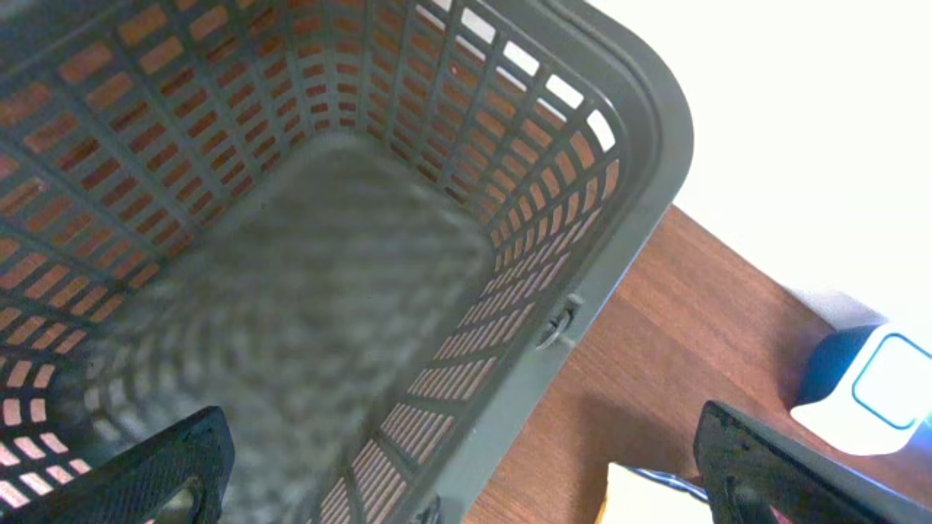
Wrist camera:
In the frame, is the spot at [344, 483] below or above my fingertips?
below
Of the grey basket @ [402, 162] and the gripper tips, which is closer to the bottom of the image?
the gripper tips
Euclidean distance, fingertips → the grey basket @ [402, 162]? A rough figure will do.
43 cm
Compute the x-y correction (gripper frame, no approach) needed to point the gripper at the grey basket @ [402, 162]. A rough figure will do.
left by 7 cm and down by 5 cm
